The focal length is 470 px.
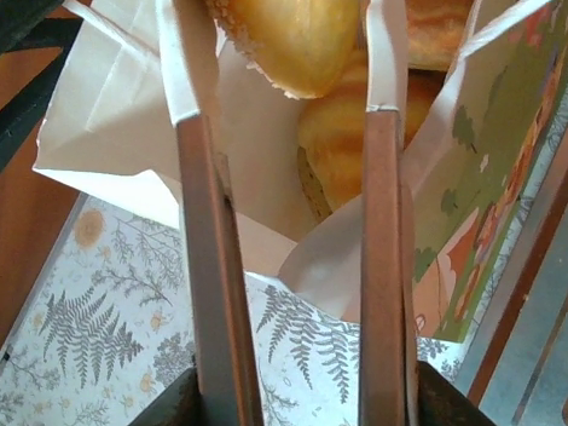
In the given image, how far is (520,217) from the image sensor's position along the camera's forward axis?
32.8cm

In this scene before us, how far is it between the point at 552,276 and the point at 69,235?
1.621ft

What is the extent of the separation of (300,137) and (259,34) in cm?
15.1

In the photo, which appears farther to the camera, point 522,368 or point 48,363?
point 48,363

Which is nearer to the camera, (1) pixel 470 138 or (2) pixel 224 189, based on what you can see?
(2) pixel 224 189

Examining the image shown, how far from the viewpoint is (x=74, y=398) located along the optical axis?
1.589 feet

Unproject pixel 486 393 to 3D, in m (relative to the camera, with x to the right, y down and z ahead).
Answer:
(0.137, 0.122, 0.309)

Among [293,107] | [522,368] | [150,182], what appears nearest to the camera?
[150,182]

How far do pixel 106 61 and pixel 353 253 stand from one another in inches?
4.78

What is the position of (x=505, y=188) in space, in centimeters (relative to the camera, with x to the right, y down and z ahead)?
(13.0, -1.4, 27.2)

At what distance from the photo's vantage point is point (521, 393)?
300mm

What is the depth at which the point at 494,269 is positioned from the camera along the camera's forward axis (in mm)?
325

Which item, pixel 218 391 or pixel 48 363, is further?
pixel 48 363

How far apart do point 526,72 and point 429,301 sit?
12.1 cm

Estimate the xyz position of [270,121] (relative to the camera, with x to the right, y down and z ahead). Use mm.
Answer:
(-7, -48, 250)

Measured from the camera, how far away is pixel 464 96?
17.2cm

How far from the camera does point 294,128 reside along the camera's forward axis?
265 mm

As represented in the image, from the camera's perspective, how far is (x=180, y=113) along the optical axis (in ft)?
0.311

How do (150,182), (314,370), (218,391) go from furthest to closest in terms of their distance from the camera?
(314,370) → (150,182) → (218,391)

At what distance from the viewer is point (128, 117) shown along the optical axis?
7.35 inches

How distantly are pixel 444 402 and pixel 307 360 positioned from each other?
1.048 ft

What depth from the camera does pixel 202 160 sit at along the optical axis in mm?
90

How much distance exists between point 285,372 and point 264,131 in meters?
0.220
